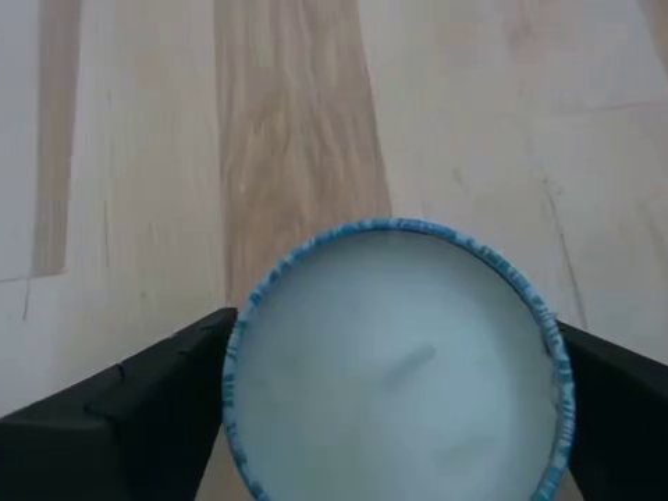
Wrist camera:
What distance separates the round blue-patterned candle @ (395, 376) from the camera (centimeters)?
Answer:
7.7 cm
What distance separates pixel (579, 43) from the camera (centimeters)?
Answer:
13.2 cm
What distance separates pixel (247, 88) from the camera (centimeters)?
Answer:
13.5 cm
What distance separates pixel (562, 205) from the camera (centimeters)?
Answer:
11.8 cm
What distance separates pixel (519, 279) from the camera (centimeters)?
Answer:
7.8 cm
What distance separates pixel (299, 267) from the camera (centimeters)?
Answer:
8.3 cm
